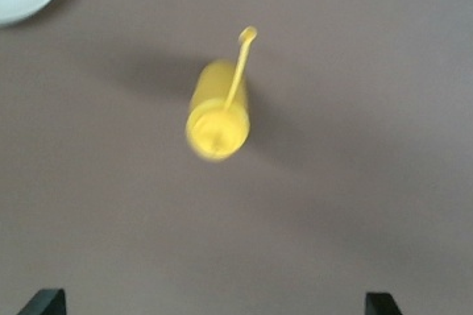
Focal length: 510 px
1. Fingertips to the yellow bottle located at (219, 110), what's the distance?
23.4 cm.
